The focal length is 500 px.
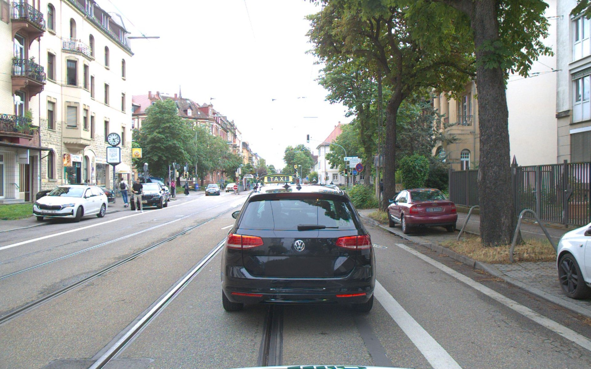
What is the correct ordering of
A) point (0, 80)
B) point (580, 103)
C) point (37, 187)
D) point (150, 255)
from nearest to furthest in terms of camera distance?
point (150, 255), point (580, 103), point (0, 80), point (37, 187)

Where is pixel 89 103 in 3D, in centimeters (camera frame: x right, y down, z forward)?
(-1744, -615, 4111)

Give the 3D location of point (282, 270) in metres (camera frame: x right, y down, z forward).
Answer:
(-0.18, 0.85, 4.97)

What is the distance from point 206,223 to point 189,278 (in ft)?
36.3

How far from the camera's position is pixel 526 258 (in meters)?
9.60

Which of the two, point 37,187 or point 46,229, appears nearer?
point 46,229

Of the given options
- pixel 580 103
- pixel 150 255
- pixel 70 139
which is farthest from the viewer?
pixel 70 139

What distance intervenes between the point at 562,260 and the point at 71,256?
30.6ft

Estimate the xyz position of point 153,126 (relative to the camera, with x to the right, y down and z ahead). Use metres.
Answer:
(-21.70, -7.77, 73.43)

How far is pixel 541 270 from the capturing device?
889 cm

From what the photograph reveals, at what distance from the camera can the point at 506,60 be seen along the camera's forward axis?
34.4 ft

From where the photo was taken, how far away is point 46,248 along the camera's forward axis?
1220 cm

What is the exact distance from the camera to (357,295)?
4887 mm

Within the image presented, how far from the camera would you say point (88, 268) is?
9.02m

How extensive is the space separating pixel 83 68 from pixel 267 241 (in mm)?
39642

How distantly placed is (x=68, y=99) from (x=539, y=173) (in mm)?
34388

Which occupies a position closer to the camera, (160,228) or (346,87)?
(160,228)

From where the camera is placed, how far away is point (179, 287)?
731cm

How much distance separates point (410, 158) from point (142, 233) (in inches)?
889

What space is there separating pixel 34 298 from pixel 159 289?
5.33ft

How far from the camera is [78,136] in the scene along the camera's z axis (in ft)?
128

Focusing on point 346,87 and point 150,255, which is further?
point 346,87

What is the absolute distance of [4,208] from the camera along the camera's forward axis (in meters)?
25.4
